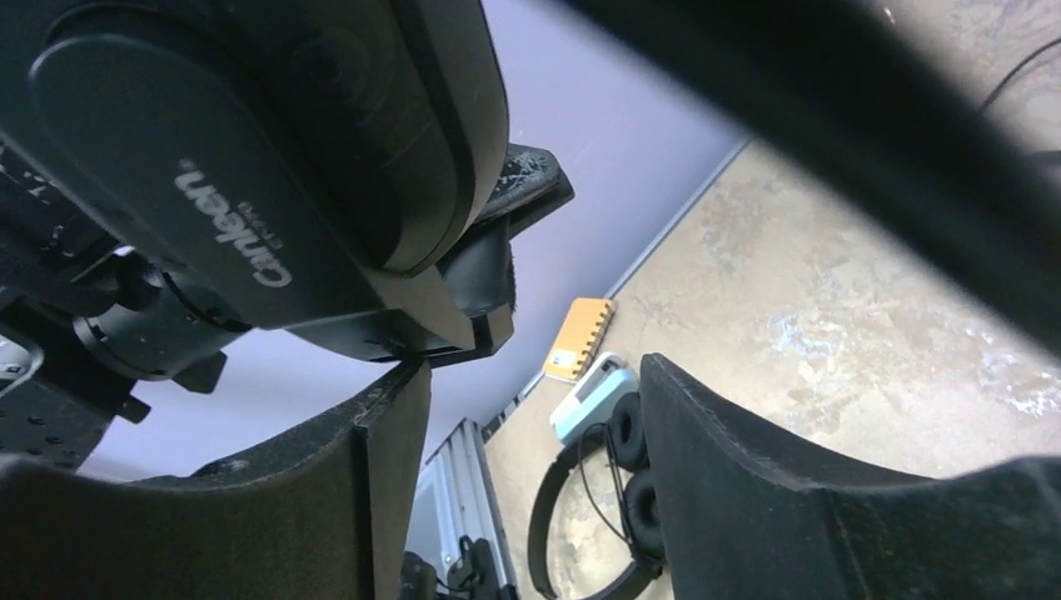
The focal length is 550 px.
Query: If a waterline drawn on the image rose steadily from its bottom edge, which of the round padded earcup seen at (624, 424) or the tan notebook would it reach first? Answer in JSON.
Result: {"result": "the round padded earcup"}
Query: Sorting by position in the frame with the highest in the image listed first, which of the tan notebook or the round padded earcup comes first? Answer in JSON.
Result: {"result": "the tan notebook"}
